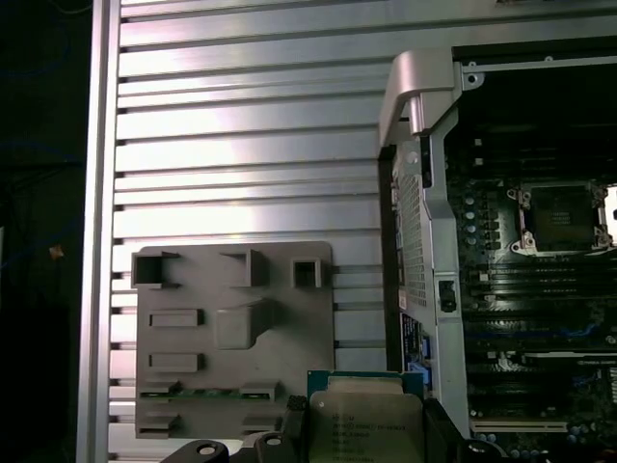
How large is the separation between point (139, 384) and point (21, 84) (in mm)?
1523

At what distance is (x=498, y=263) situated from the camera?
376mm

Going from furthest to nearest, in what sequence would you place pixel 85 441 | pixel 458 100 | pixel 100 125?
pixel 100 125 → pixel 85 441 → pixel 458 100

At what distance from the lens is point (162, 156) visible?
1.467 feet

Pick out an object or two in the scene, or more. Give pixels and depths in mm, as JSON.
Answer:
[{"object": "cpu", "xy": [371, 424], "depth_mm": 128}]

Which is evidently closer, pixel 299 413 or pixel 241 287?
pixel 299 413

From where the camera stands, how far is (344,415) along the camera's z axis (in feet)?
0.424

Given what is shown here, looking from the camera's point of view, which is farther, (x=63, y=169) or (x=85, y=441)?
(x=63, y=169)

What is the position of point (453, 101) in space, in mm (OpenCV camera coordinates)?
(97, -90, 253)

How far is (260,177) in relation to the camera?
433 millimetres

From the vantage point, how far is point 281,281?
1.351 feet

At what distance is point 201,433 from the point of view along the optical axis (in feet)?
1.310

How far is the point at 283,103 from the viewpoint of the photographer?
44.0cm

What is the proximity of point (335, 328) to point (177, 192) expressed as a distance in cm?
23.6

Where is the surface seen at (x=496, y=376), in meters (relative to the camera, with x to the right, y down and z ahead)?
(0.180, 0.135, 0.363)

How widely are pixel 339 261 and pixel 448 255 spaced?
7.23 inches

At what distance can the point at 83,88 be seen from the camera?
1.383 metres

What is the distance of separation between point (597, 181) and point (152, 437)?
516 millimetres
